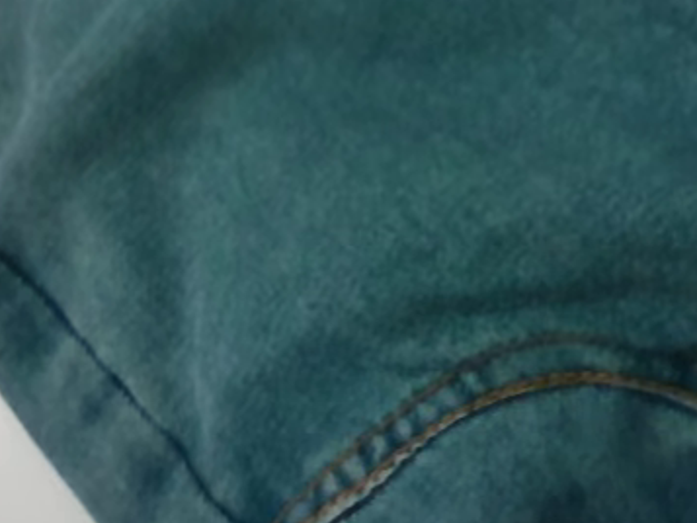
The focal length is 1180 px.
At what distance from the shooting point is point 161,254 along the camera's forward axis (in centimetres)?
26.8

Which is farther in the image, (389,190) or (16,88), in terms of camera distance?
(16,88)

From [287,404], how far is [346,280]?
0.093 feet

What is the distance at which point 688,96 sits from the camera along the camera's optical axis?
0.764 feet

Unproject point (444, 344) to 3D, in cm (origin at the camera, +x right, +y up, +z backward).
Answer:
(1.9, -1.7, -23.6)

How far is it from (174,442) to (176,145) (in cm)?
6.7

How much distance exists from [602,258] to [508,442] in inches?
1.57

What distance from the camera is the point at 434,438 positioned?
0.764ft

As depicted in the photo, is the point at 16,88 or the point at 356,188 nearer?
the point at 356,188

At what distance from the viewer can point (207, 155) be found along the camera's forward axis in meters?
0.271

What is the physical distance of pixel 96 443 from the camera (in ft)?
0.870

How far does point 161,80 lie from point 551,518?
0.435 ft

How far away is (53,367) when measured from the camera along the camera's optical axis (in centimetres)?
27.4

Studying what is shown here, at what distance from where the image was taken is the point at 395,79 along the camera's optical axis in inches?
10.20

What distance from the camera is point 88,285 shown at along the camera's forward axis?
0.273 meters

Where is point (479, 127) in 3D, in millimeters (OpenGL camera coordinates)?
(28, 28, -248)

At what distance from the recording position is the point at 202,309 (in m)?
0.259

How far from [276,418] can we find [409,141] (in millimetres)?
65

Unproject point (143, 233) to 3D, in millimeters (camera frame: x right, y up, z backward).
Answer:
(-46, 6, -271)

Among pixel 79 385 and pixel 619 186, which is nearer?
pixel 619 186

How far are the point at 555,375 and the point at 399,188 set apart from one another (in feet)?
0.171
